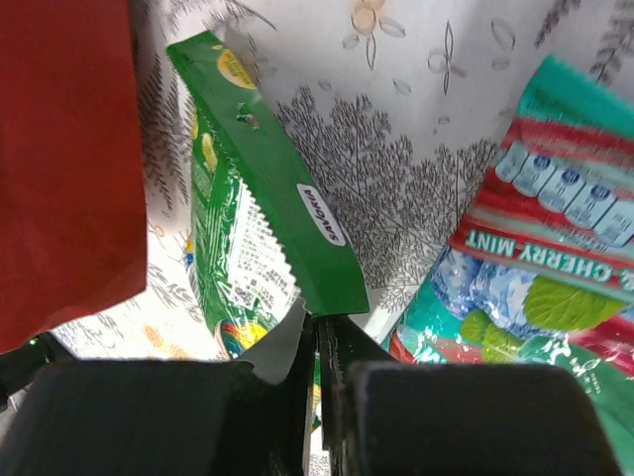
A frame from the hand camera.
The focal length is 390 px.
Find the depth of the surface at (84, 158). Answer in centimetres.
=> ~17.0 centimetres.
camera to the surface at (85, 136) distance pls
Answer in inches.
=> ~6.6 inches.
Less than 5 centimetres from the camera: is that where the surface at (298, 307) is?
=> No.
